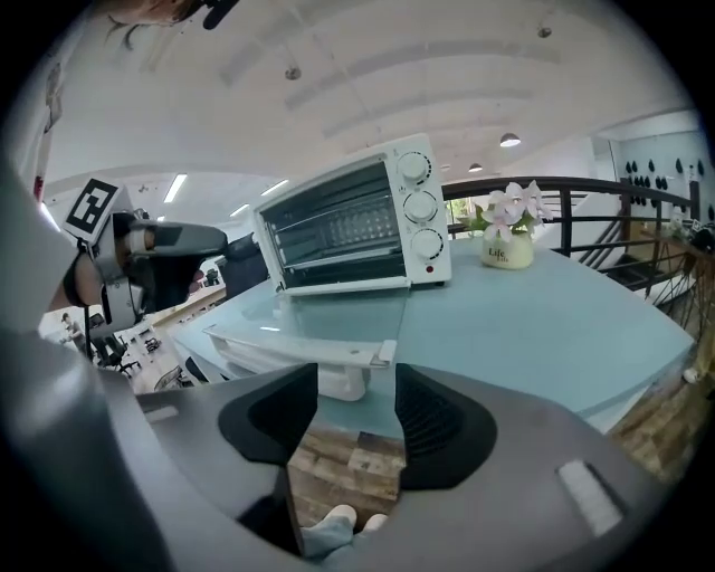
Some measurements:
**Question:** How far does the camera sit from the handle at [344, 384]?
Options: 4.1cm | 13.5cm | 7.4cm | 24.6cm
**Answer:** 13.5cm

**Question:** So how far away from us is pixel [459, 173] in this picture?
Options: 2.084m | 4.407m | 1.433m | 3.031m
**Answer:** 4.407m

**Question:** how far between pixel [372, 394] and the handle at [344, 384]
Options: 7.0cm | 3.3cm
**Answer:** 3.3cm

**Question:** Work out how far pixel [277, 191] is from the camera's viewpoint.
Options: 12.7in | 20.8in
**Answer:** 12.7in

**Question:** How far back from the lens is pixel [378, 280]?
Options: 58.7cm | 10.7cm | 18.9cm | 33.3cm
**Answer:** 33.3cm

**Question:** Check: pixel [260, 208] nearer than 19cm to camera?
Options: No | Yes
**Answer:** No

